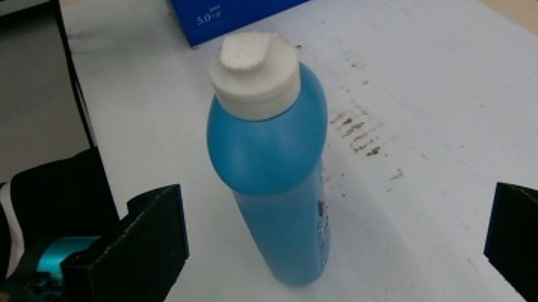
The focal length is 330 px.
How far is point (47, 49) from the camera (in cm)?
160.7
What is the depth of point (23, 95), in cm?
144.3
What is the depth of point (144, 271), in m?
0.074
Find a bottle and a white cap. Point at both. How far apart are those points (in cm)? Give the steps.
Bottle: at (268, 109), depth ≈ 11.6 cm
White cap: at (254, 76), depth ≈ 10.6 cm
Difference in the image plane ≈ 0.9 cm
Depth difference = 11.6 − 10.6 = 1.0 cm
Distance = √(difference in the image plane² + depth difference²) = √(0.9² + 1.0²) = 1.3 cm
